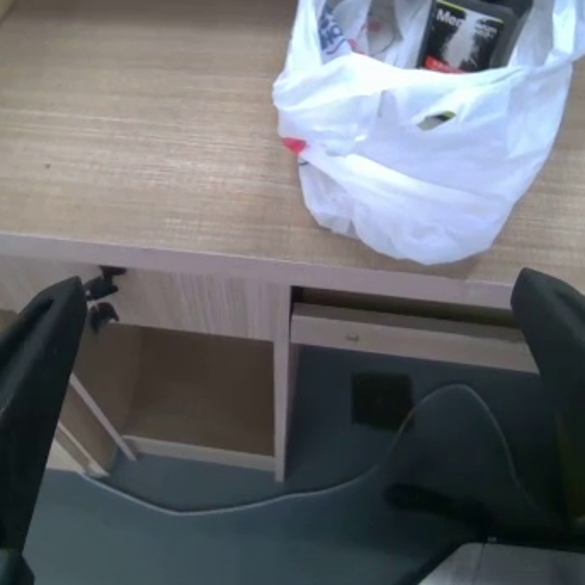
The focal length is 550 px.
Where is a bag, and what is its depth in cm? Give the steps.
Position in the image: (417, 179)
Endpoints: (279, 132), (556, 132)
Apparent size = 556 − 279 = 277 px
Real size ≈ 16.3 cm
Depth = focal length × real size ÷ apparent size = 550 × 16.3 ÷ 277 = 32.4 cm
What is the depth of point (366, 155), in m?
0.293
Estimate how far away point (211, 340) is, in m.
0.945
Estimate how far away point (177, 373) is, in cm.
91.1
